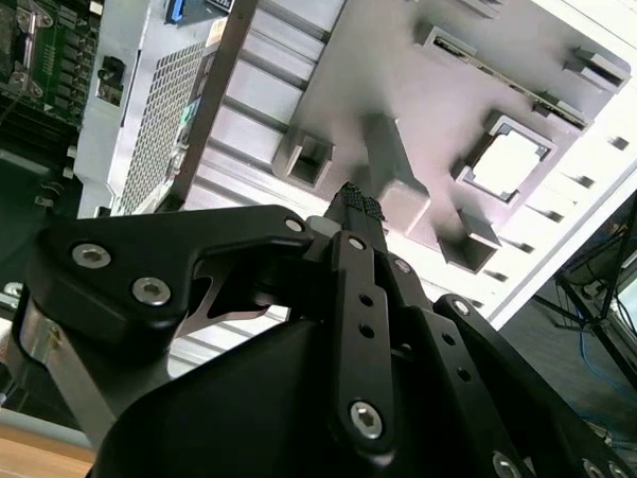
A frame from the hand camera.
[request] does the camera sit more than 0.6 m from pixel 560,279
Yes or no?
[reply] Yes.
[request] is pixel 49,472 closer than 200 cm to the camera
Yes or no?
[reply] Yes.
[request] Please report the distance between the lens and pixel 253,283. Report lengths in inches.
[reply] ~4.4 in.
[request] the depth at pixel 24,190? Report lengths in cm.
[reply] ~33.3 cm.
